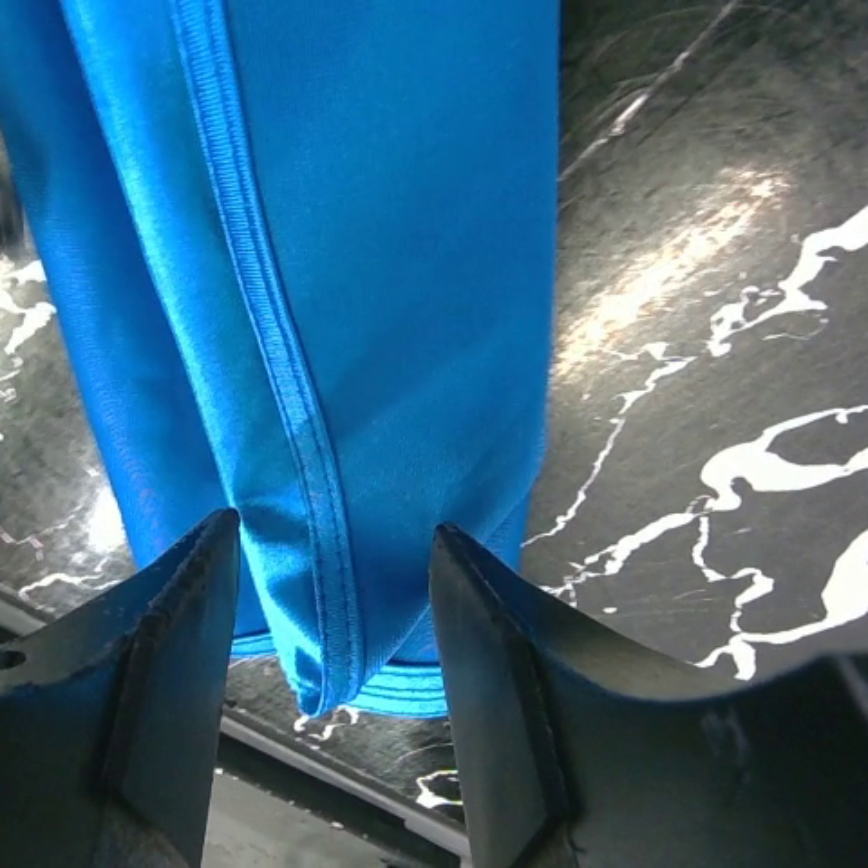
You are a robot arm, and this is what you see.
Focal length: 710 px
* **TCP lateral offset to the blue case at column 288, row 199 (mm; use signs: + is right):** -5
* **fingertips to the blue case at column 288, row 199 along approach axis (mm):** 17
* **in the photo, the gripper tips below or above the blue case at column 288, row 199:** below
